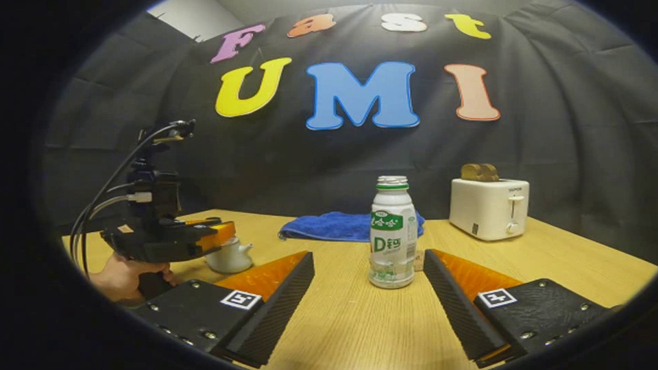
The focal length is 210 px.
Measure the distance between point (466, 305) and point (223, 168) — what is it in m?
0.83

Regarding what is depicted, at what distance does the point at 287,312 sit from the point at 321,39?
89.2 cm

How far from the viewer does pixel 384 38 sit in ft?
1.82

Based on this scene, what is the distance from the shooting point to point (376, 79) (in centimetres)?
57.9

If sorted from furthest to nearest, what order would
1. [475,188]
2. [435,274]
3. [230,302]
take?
[475,188], [435,274], [230,302]

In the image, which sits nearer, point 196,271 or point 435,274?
point 435,274

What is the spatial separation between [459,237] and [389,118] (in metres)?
0.44

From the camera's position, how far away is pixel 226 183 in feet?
2.44

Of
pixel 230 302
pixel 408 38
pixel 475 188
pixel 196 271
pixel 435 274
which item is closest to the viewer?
pixel 230 302

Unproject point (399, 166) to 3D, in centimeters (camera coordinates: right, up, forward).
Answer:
(21.1, 6.2, 59.7)

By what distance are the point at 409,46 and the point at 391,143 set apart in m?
0.45

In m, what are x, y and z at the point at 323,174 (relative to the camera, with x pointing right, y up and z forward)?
(-0.019, 0.037, 0.651)

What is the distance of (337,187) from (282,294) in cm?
56.1

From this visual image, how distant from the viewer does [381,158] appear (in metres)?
0.61

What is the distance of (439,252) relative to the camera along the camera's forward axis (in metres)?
0.13

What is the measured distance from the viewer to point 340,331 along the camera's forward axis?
167mm

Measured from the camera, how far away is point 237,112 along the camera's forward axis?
27.38 inches

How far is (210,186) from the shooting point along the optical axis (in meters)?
0.71

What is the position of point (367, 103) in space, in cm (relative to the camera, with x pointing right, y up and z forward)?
(11.4, 29.2, 59.5)

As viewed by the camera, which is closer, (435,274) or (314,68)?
(435,274)

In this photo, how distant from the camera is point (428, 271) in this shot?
0.13 metres

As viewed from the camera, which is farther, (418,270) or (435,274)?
(418,270)

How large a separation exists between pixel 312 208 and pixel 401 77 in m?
0.57
